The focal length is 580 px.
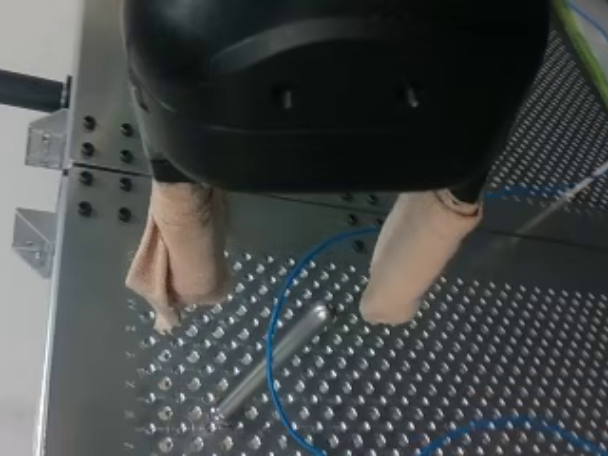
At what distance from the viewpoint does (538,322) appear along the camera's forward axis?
0.583m

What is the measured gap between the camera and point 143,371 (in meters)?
0.380

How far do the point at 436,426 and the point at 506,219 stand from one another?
0.290 meters

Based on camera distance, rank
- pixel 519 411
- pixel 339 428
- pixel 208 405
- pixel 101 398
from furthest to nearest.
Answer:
pixel 519 411 → pixel 339 428 → pixel 208 405 → pixel 101 398

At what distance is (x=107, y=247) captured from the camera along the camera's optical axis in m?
0.420

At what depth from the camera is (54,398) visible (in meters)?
0.345

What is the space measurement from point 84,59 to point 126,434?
340 mm

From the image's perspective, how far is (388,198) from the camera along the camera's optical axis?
592mm

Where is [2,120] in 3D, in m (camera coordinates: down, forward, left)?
(-0.102, 0.537, 0.285)

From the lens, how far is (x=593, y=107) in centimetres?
92.9

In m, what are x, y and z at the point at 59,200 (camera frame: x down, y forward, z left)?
(-0.022, 0.446, 0.192)

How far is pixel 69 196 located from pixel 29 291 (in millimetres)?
95

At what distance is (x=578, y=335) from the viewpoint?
0.598 metres

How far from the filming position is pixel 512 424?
1.618 ft

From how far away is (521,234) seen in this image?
0.656m

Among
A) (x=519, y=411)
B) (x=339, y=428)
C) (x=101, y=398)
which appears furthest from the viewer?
(x=519, y=411)

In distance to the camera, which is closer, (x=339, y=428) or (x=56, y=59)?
(x=339, y=428)

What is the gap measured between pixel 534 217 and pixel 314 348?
0.366 metres

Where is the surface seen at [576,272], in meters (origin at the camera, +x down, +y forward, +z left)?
(0.050, 0.660, -0.301)

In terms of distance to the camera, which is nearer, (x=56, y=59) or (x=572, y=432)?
(x=572, y=432)

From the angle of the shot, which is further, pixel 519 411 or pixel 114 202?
pixel 519 411

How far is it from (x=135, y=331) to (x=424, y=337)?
0.252 metres

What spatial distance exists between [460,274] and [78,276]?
35.9 cm
